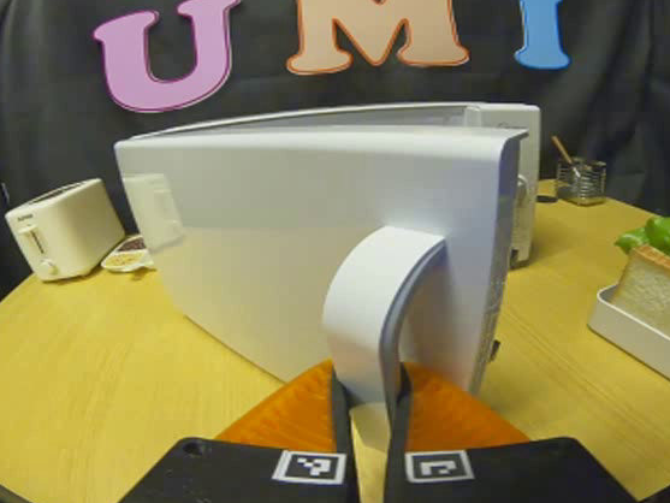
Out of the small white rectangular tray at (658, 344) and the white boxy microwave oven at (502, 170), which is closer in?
the white boxy microwave oven

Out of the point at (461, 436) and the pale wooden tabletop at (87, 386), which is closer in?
the point at (461, 436)

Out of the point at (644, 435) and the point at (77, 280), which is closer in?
the point at (644, 435)

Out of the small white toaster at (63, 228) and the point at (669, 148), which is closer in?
the small white toaster at (63, 228)

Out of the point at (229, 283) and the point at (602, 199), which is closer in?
the point at (229, 283)

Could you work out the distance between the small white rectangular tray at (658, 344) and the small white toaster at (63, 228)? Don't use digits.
seventy-seven centimetres

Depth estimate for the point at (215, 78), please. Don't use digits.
sixty-three centimetres

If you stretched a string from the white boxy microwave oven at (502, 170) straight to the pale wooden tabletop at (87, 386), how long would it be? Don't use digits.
forty-one centimetres

